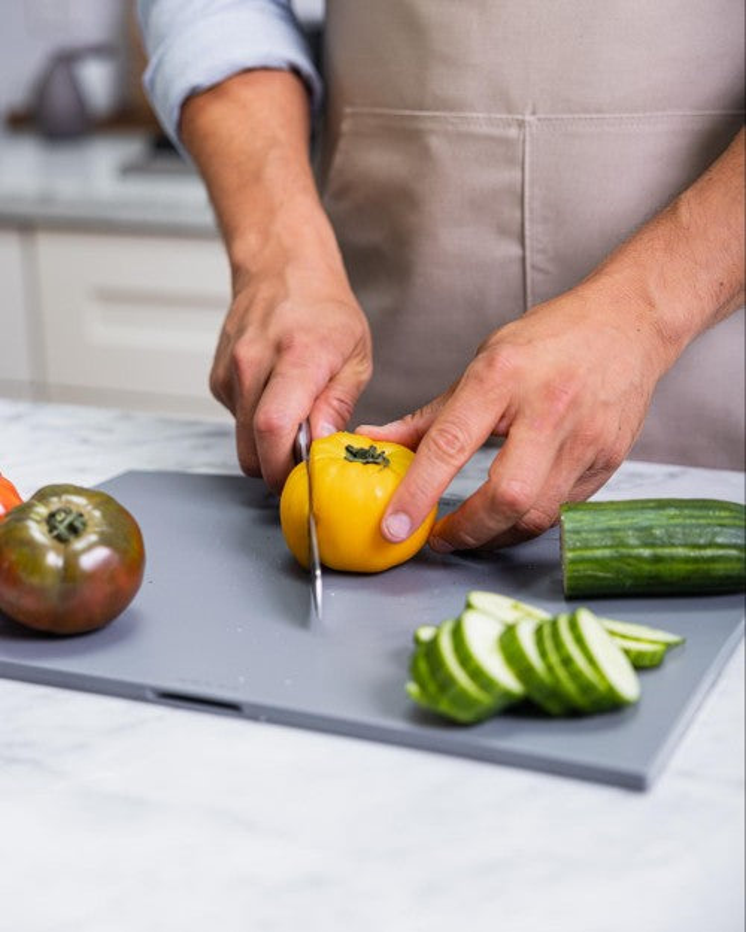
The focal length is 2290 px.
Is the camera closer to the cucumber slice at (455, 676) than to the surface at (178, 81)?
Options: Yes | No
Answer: Yes
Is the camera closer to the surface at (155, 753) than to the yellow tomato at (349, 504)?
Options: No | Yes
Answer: Yes
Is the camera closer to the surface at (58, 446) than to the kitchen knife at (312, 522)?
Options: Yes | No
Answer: No
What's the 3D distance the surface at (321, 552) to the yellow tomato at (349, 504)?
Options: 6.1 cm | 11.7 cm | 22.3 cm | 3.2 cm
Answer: 3.2 cm
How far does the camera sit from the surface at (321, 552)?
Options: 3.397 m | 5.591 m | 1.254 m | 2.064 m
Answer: 1.254 m
